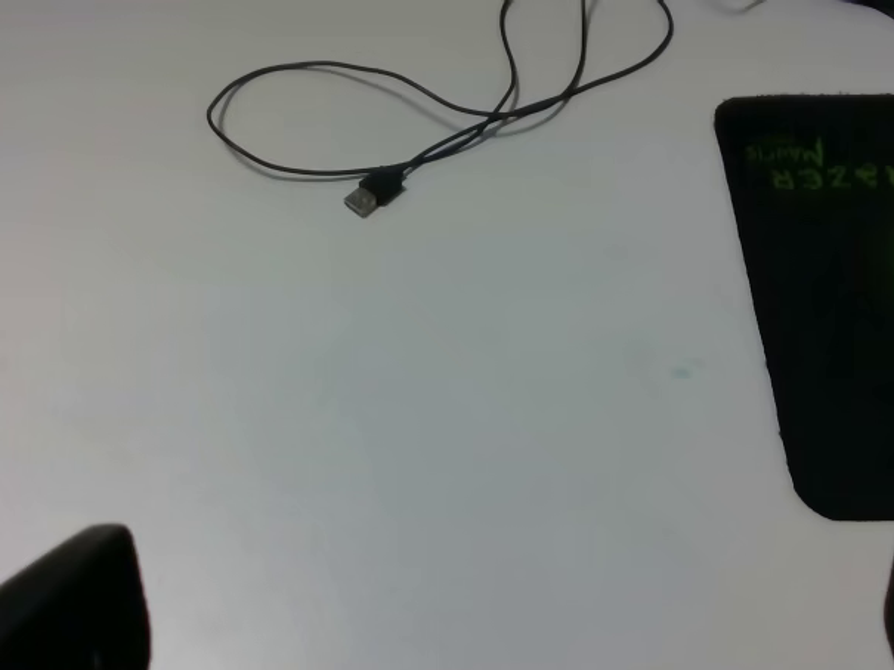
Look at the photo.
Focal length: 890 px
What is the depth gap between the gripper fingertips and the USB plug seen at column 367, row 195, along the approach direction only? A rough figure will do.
14 inches
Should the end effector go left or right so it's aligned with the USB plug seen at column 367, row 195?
left
